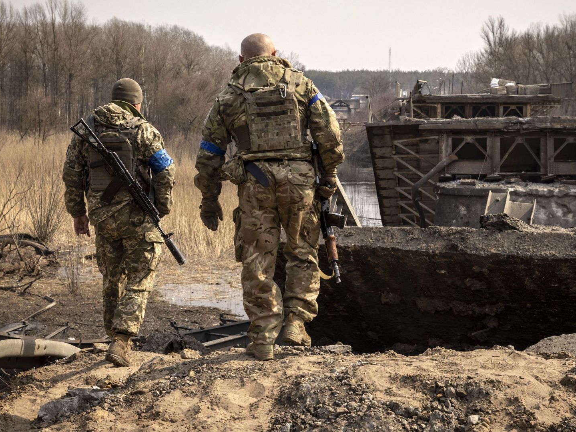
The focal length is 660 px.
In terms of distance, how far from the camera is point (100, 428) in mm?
2885

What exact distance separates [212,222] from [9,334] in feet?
5.60

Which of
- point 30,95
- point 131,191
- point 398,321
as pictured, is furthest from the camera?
point 30,95

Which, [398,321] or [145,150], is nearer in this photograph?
[145,150]

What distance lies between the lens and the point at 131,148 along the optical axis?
4076 millimetres

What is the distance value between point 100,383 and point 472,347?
105 inches

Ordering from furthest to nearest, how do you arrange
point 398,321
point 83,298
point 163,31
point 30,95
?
point 163,31, point 30,95, point 83,298, point 398,321

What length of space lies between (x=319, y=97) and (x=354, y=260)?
1471 mm

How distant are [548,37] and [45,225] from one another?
31.9 meters

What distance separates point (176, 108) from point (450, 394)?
1883 cm

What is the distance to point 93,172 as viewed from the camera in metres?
4.09

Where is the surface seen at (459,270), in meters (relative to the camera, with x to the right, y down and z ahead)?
(1.16, 0.36, 4.41)

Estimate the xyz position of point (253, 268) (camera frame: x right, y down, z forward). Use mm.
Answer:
(-184, 284, 3567)

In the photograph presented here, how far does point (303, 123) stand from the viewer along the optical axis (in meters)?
3.64

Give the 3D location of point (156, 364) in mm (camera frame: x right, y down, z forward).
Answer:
(-736, 828, 3692)

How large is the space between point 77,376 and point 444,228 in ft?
8.25

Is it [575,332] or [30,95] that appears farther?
[30,95]

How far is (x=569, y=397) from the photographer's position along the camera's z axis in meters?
2.65

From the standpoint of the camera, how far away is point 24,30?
20.9m

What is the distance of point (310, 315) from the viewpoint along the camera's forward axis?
3.73 metres

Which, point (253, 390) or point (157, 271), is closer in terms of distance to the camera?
point (253, 390)

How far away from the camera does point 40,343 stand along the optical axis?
12.6 feet

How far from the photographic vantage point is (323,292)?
16.7 ft
